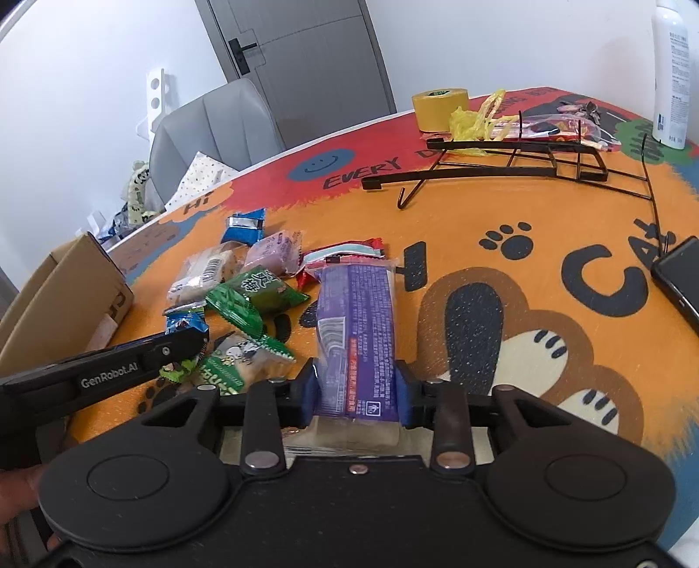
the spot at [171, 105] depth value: 146 centimeters.
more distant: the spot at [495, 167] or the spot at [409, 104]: The spot at [409, 104].
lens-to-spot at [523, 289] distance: 19 centimeters.
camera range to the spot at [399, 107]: 175 centimeters.
